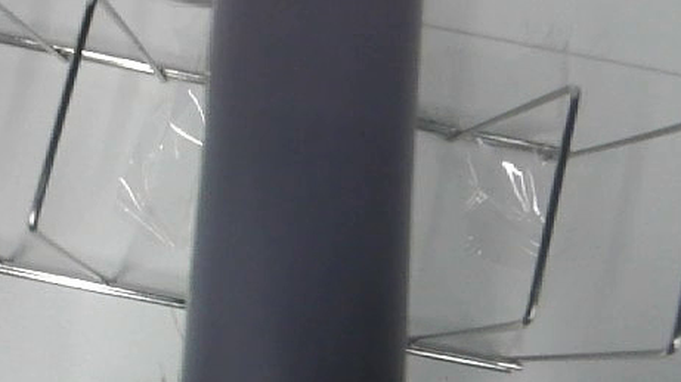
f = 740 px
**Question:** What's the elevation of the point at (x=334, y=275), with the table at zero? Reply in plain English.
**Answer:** Relative to the table, the height of the point at (x=334, y=275) is 7.0 inches.

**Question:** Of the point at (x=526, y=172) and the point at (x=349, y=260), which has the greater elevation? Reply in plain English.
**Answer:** The one that's higher is the point at (x=349, y=260).

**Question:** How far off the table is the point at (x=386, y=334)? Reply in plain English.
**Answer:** Relative to the table, the height of the point at (x=386, y=334) is 6.9 inches.

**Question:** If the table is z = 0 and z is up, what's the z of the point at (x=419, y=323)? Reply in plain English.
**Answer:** The point at (x=419, y=323) is 0.0 inches above the table.

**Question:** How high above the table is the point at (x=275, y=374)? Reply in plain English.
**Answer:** Measured up from the table, the point at (x=275, y=374) is at 7.0 inches.

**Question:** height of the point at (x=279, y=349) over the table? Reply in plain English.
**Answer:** The point at (x=279, y=349) is 7.0 inches above the table.

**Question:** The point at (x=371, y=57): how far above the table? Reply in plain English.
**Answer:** Relative to the table, the height of the point at (x=371, y=57) is 7.0 inches.

